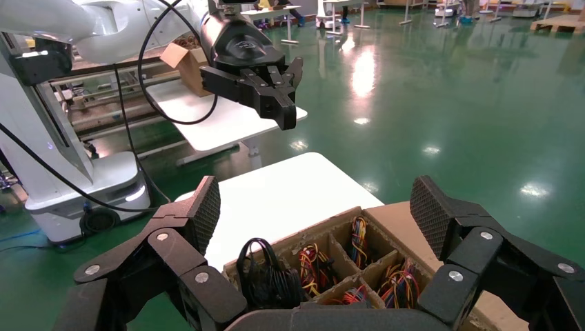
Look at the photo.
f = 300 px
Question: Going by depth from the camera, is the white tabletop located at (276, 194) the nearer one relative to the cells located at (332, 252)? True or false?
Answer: False

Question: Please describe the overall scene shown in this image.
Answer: The image shows a spacious indoor workspace with a glossy green floor that reflects the overhead lights. In the foreground, black gripper fingers frame an open cardboard box containing bundles of black and multicoloured cables, beside a white tabletop. Another robot arm with a black gripper extends from the upper left, with further tables and equipment in the background.

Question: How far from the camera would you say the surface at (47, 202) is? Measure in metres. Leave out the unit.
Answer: 1.48

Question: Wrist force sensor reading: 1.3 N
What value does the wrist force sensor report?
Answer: The wrist force sensor reports a value of 1.3 N.

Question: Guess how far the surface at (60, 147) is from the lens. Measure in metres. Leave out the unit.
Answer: 1.46

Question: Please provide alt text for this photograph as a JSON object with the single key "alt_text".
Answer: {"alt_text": "View from a robot's wrist camera of black gripper fingers above a divided cardboard box of cables, with a white table and another robot arm on a green workshop floor."}

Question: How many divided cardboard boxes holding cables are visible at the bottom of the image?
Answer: One box

